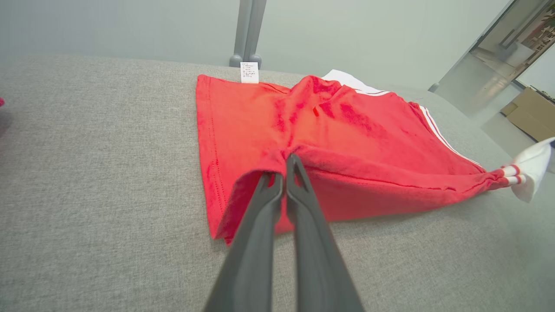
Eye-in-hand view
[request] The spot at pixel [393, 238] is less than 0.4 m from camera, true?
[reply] yes
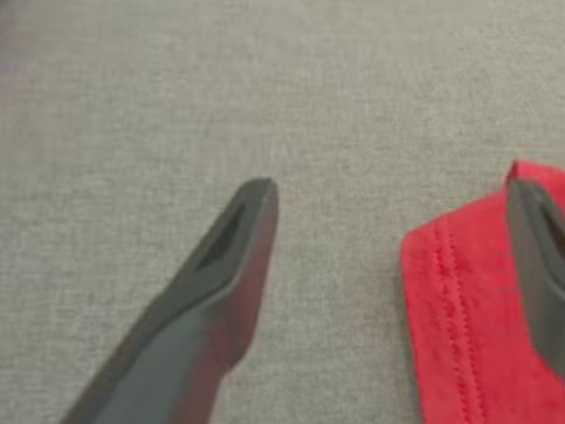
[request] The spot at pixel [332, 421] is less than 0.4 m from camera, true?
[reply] yes
